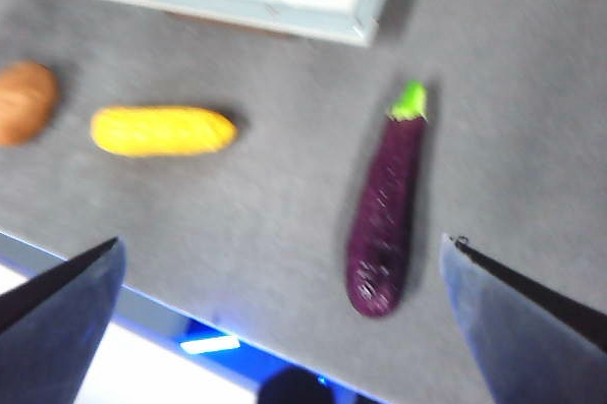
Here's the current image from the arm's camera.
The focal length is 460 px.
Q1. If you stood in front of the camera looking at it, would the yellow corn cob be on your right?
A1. yes

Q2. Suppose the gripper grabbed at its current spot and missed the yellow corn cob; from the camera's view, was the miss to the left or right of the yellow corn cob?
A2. right

